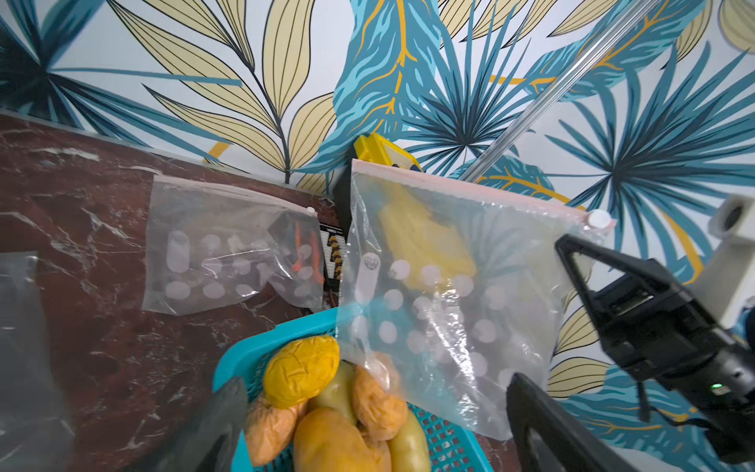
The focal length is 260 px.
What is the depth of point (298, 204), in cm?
56.4
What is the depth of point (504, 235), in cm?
26.2
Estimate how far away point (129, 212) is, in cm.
34.4
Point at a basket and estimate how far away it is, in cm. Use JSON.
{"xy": [457, 454], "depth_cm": 33.3}
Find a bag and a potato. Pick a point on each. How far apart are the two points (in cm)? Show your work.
Bag: pixel (454, 281), depth ≈ 27.9 cm
Potato: pixel (381, 410), depth ≈ 28.4 cm
Gap in the image plane ≈ 15.2 cm
Depth gap = 28.4 − 27.9 = 0.5 cm
Total distance = √(gap in the image plane² + depth gap²) = √(15.2² + 0.5²) = 15.2 cm
